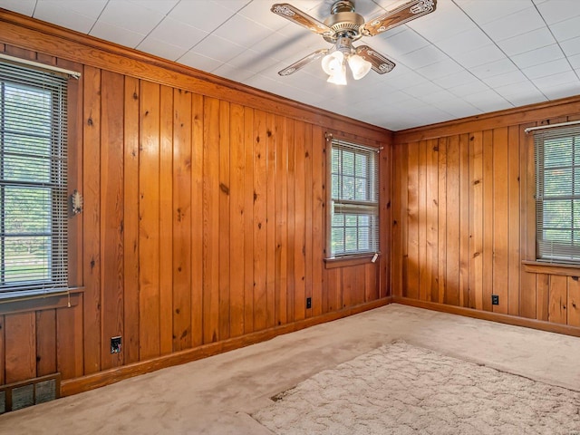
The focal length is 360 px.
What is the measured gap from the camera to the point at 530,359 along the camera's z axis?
2998 mm

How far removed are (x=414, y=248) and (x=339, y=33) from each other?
3537mm

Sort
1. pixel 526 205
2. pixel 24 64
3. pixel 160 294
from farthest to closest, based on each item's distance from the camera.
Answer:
pixel 526 205
pixel 160 294
pixel 24 64

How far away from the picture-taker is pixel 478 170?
4.32m

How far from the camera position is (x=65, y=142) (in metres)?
2.38

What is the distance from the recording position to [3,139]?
216 centimetres

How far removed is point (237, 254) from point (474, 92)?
2764 mm

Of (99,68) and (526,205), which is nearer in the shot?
(99,68)

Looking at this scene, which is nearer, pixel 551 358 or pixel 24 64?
pixel 24 64

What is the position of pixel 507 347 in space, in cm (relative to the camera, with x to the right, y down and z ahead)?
(201, 120, 328)

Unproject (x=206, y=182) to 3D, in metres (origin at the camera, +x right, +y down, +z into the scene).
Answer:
(-0.73, -0.30, 3.08)

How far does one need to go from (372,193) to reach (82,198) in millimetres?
3465

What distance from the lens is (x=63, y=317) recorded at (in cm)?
236

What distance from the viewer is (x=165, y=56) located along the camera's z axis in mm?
2711

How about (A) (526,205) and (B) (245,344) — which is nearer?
(B) (245,344)

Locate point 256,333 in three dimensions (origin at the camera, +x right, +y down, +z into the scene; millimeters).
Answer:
(-326, 1108, 3414)

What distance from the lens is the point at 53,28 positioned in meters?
2.27

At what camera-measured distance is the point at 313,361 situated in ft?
9.68

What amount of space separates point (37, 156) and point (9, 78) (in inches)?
18.9

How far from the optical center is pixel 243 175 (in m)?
3.35

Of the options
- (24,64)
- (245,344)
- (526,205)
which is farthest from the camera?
(526,205)

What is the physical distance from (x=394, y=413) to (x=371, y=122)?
11.4 ft

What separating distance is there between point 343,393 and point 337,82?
2.01 metres
